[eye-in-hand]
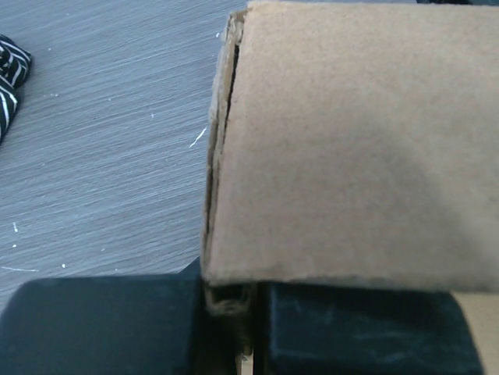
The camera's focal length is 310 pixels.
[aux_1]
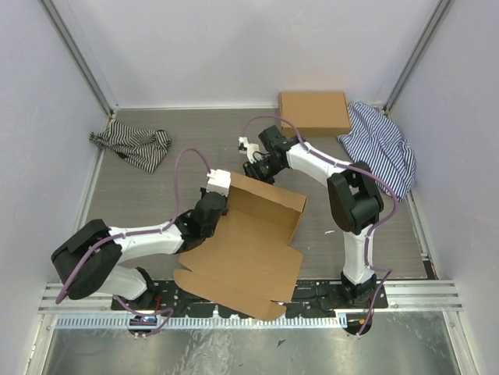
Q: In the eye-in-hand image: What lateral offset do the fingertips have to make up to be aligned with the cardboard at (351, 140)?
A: Roughly 2.3 cm to the right.
